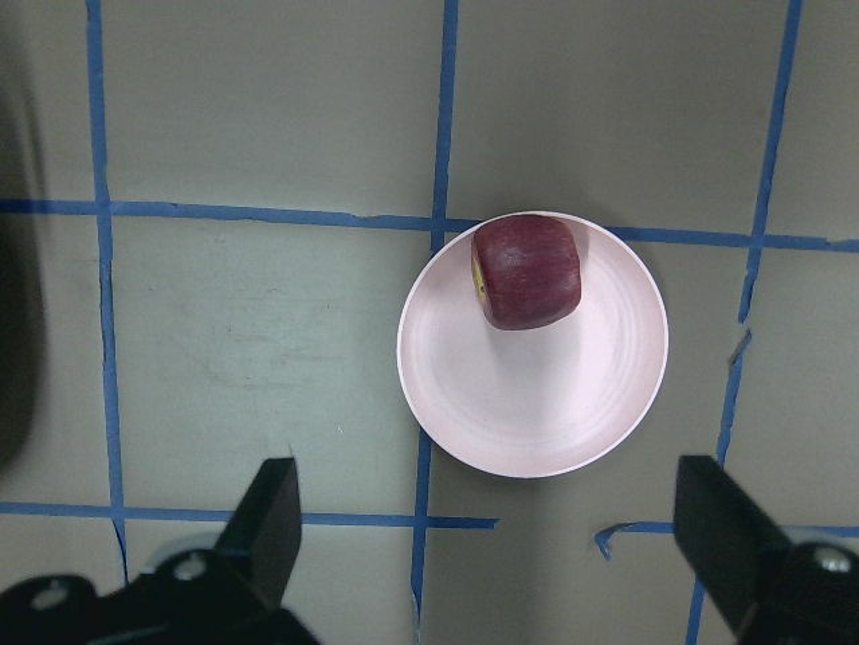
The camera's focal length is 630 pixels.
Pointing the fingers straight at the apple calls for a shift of 3.7cm right and 1.8cm up.
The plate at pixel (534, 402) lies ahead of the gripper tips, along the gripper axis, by 31.7cm.
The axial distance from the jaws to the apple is 23.9cm.
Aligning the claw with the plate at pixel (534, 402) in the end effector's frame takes 5.4cm right and 9.1cm down.
